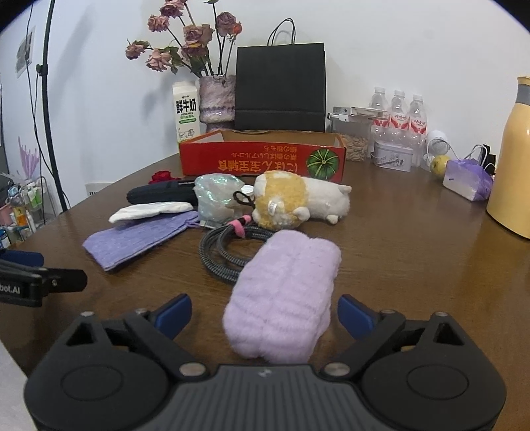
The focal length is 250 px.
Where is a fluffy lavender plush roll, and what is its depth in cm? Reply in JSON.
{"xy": [277, 313], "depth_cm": 12.7}
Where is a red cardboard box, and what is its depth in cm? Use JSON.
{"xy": [315, 154], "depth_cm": 41.2}
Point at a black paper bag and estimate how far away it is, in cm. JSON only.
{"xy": [280, 81], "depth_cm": 56.1}
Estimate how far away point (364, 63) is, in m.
0.553
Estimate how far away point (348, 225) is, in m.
0.300
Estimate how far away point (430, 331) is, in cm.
6.8
